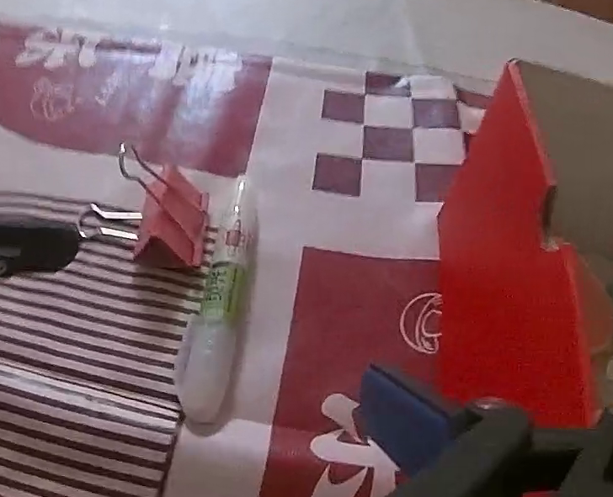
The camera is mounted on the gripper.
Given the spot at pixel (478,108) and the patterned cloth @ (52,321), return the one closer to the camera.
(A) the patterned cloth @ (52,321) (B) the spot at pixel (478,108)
A

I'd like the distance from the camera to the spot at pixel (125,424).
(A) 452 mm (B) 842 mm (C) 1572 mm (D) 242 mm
D

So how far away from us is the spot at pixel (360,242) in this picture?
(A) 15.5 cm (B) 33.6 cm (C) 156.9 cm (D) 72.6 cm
B

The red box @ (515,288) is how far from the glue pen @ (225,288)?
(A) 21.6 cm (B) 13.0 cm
B

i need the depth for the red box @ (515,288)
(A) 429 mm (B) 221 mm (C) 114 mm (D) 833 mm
B

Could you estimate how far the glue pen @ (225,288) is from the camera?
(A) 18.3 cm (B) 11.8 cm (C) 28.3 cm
C

